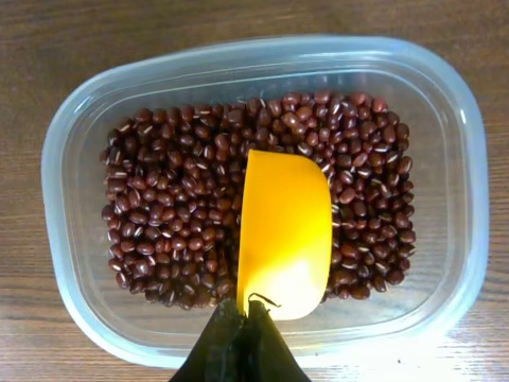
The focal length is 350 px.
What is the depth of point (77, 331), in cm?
21.5
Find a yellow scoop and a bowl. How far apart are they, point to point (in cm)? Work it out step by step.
Yellow scoop: at (284, 249), depth ≈ 10.8 cm
Bowl: at (147, 333), depth ≈ 21.2 cm
Gap in the image plane ≈ 10.1 cm
Depth gap = 21.2 - 10.8 = 10.4 cm
Total distance = √(gap in the image plane² + depth gap²) = √(10.1² + 10.4²) = 14.5 cm
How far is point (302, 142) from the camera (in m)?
0.15
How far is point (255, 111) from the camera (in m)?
0.15
